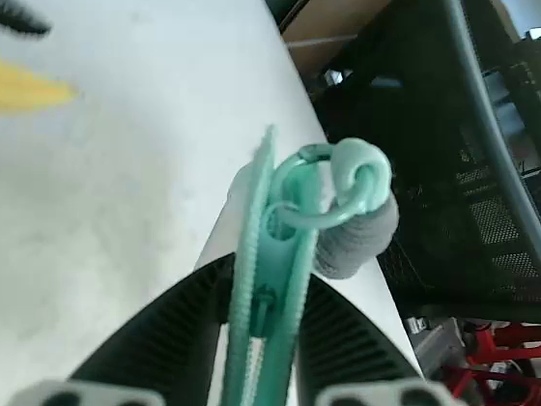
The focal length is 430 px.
What depth would a depth sensor at the camera report for pixel (48, 163)? A rough figure will do. Don't use digits. thirty-five centimetres
Pixel (297, 108) and pixel (13, 188): which is further from the camera? pixel (297, 108)
Distance from camera: which is greater, pixel (372, 301) or pixel (45, 364)? pixel (372, 301)
Judging from the image, how far is pixel (13, 188) from pixel (372, 301)? A rough figure will do. Don't use digits. forty-one centimetres
Could you check if pixel (164, 248) is closer to the camera than 73 centimetres? Yes or no? yes
Give the depth of pixel (219, 50) relative to the camera. A rough figure will do. Don't use digits. fifty-one centimetres
In the actual world, pixel (164, 248) is how far from pixel (48, 163)? A rough figure will do. Don't use digits. twelve centimetres
